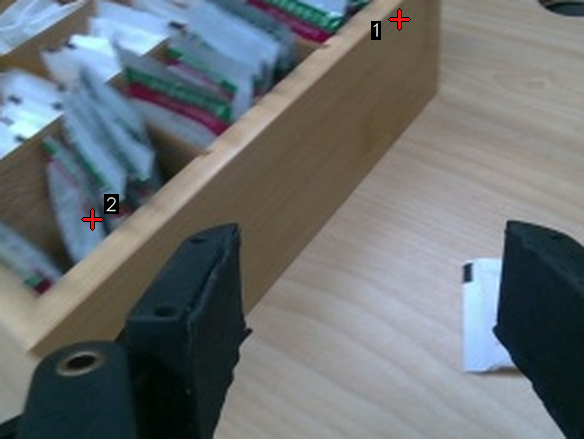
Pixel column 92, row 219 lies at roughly 174mm from the camera.
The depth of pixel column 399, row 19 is 224mm.
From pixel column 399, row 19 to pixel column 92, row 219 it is 153mm.
